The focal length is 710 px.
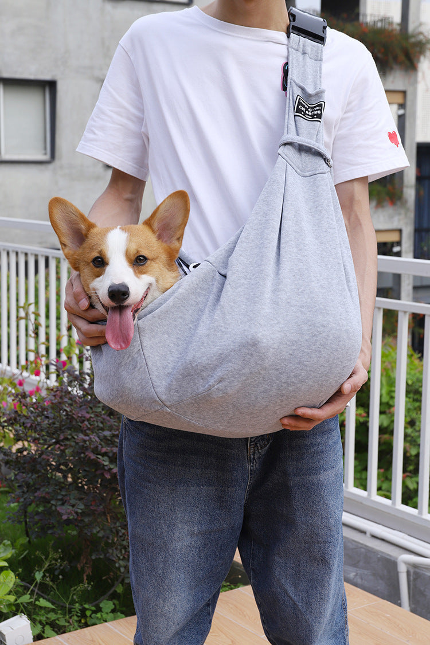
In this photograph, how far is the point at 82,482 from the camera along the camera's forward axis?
109 inches

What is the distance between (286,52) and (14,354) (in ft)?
12.9

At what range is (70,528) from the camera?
301 centimetres

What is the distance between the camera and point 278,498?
55.0 inches

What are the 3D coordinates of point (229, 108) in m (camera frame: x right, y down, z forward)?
(0.03, -0.42, 1.39)

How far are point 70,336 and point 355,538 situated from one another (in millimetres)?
1813

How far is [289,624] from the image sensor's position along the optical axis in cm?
143

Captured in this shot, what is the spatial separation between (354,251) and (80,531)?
1.77 meters

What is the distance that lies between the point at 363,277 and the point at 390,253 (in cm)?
1528

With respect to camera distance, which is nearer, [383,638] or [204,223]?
[204,223]

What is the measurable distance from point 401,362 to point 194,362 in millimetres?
2070

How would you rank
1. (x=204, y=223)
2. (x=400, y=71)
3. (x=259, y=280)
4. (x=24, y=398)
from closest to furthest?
(x=259, y=280) < (x=204, y=223) < (x=24, y=398) < (x=400, y=71)

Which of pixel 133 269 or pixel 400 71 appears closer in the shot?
pixel 133 269

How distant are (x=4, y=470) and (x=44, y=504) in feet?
4.00

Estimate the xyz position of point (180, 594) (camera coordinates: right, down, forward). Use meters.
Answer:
(-0.07, 0.53, 1.38)

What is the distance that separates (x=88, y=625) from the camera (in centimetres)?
275

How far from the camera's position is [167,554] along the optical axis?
136 centimetres

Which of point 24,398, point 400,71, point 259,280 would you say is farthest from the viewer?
point 400,71

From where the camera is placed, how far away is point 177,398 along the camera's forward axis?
1208 millimetres

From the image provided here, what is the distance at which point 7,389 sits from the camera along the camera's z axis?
12.2ft

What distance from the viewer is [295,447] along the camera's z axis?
1360mm

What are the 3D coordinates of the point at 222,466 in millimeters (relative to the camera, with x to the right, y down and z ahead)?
(14, 275, 1356)

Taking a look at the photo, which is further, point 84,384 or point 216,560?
point 84,384
